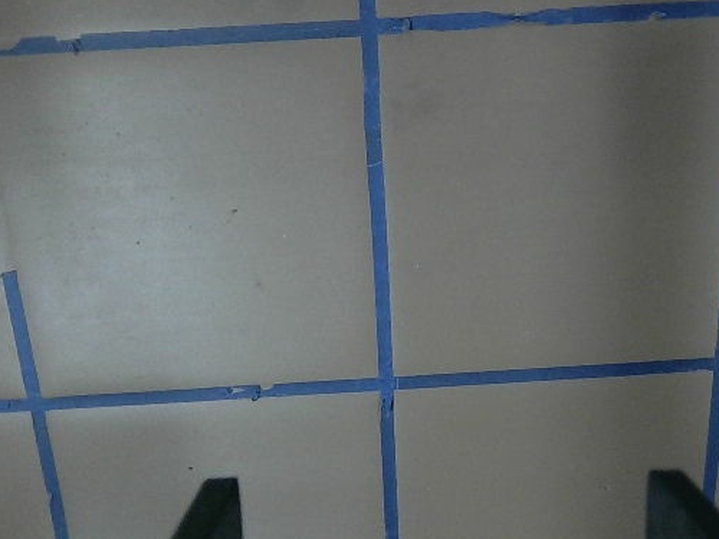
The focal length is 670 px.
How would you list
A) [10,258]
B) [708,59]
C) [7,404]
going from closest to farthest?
[708,59], [10,258], [7,404]

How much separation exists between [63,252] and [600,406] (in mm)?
387

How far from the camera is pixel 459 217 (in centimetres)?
44.1

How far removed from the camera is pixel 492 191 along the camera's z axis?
1.431 ft

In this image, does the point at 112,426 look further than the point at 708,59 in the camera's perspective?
Yes

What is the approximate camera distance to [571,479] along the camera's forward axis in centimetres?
49.8

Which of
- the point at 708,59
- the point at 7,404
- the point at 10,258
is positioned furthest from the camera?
the point at 7,404

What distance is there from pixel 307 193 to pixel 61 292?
180mm

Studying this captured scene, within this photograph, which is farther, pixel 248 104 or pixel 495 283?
pixel 495 283

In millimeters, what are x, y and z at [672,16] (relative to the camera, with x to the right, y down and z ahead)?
(194, -157, 402)

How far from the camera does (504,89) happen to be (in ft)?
1.369

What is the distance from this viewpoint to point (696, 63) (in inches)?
16.14

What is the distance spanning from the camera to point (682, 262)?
1.470ft

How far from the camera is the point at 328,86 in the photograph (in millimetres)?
419

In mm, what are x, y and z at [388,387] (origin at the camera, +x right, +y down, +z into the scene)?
(21, 84, 477)

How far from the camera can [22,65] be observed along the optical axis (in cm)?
41.8

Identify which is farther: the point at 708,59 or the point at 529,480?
the point at 529,480

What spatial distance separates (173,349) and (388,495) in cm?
19.0

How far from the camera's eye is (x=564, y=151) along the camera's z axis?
428 mm

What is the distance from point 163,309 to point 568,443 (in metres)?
0.305

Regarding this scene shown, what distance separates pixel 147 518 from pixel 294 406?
14.4 cm

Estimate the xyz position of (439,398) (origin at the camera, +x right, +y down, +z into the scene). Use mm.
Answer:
(57, 93, 480)

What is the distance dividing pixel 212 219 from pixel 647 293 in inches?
11.83
